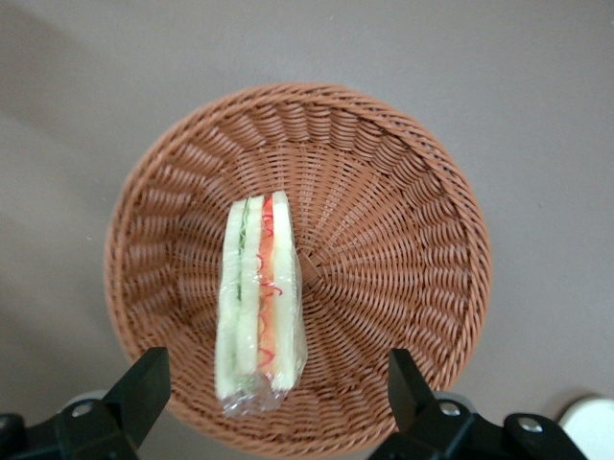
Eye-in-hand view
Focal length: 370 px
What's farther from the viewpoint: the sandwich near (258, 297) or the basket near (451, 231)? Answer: The basket is the more distant one.
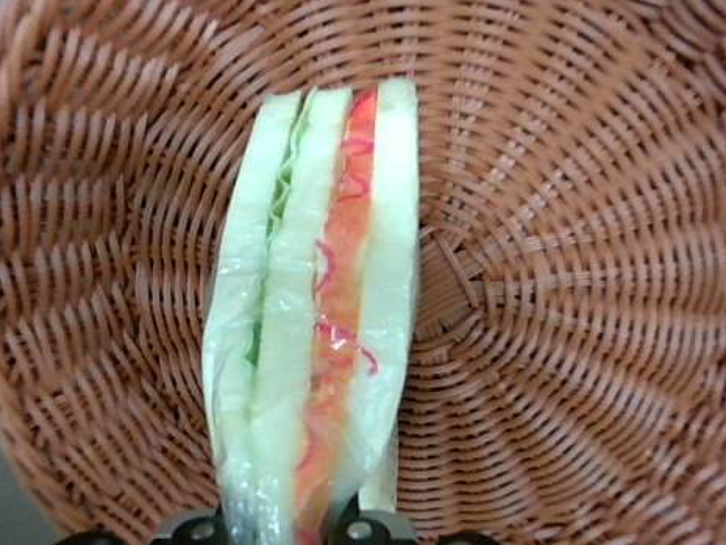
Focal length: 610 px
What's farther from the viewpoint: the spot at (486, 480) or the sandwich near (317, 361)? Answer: The spot at (486, 480) is the more distant one.
